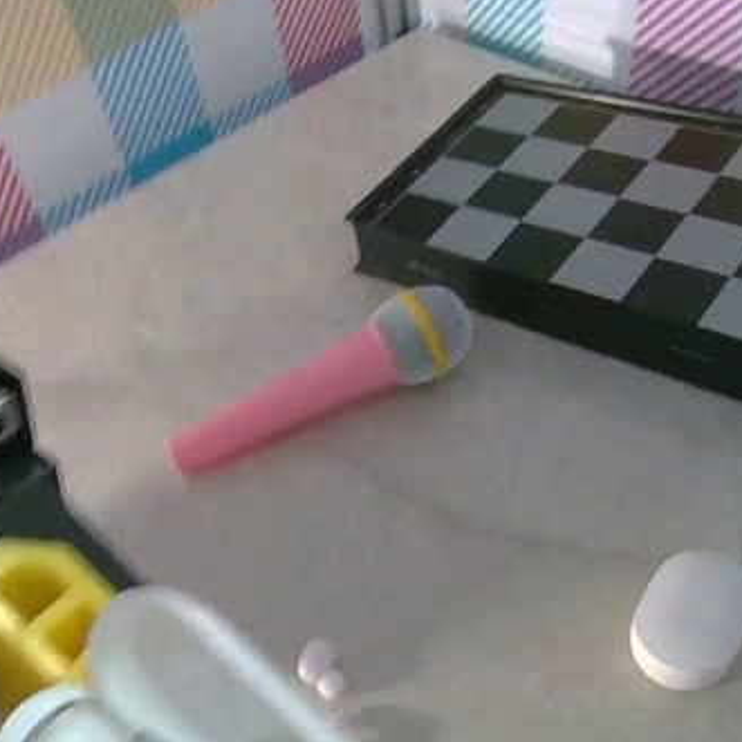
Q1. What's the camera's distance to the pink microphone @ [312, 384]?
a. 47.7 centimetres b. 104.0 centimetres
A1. a. 47.7 centimetres

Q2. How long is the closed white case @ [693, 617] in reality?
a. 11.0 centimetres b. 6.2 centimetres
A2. b. 6.2 centimetres

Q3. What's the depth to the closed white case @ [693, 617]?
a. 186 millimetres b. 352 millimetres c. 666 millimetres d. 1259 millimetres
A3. b. 352 millimetres

